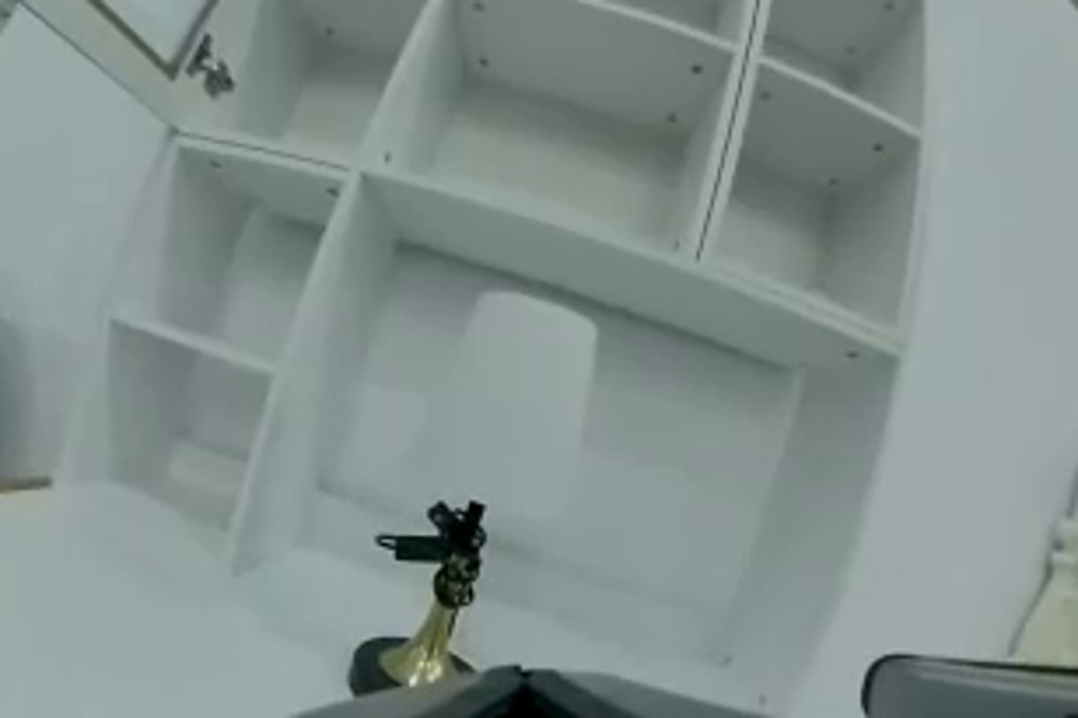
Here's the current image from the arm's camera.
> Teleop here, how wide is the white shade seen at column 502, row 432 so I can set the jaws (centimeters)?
12.1 centimeters
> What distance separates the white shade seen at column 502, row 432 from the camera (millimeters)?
426 millimeters
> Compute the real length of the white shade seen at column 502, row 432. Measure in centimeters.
17.0 centimeters
